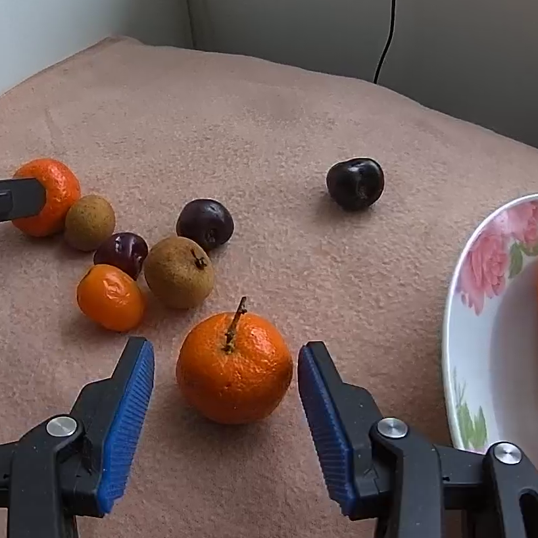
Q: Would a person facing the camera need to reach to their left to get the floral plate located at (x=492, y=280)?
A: Yes
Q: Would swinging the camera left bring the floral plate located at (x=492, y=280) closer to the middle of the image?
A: No
